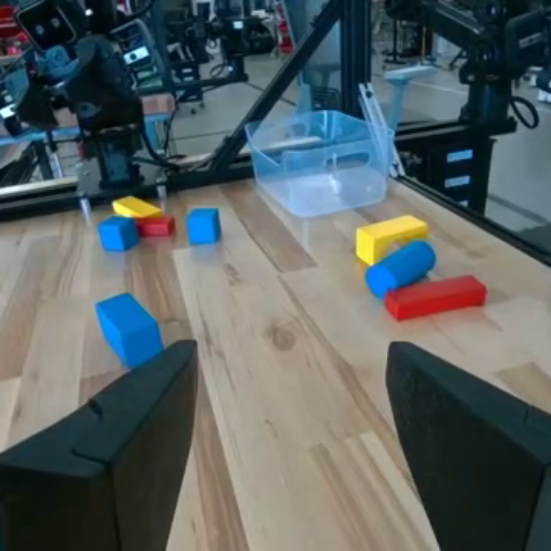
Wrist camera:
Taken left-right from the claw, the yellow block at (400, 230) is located 12.3 cm right.
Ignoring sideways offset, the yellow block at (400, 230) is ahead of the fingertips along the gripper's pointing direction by 35.6 cm.
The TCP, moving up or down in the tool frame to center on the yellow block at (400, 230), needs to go 5.9 cm down.
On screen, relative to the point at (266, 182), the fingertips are lower.
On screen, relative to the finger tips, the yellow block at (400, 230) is higher.
